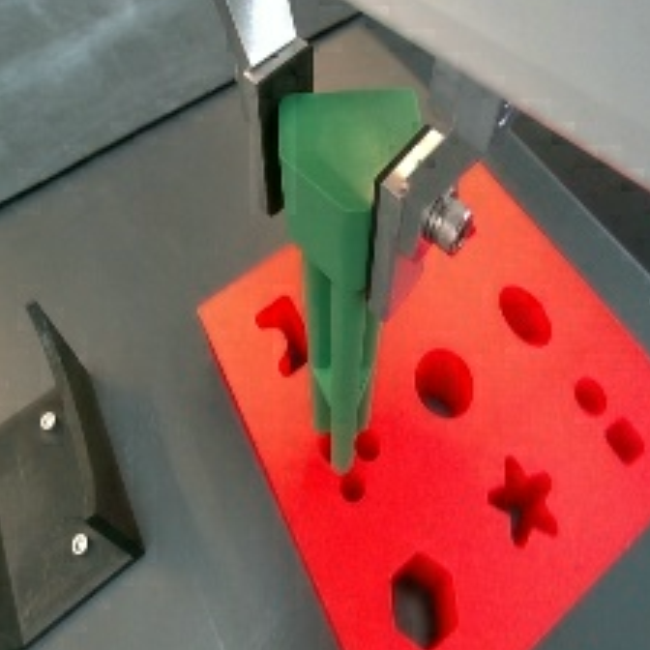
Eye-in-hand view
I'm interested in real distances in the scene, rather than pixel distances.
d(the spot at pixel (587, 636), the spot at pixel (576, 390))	0.108 m.
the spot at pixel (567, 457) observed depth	0.259 m.
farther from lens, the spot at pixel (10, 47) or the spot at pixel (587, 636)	The spot at pixel (10, 47).
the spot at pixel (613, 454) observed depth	0.260 m.
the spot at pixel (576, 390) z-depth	0.283 m.
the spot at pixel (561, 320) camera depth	0.295 m.
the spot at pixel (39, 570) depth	0.274 m.
